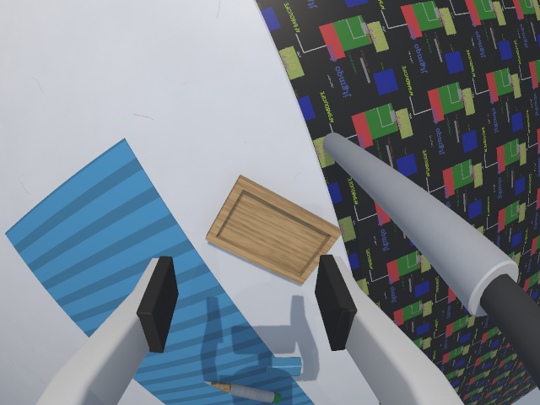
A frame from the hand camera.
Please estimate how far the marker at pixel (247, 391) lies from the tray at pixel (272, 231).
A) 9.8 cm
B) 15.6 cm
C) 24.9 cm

C

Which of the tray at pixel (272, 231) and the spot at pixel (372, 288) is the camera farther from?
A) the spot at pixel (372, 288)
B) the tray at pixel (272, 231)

A

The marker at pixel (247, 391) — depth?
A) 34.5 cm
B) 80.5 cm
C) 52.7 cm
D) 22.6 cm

A

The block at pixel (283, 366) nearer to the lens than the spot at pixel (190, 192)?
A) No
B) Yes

A

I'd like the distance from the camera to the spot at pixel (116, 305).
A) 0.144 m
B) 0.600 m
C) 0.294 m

C

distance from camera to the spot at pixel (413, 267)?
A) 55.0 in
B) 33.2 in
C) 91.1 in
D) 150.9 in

A

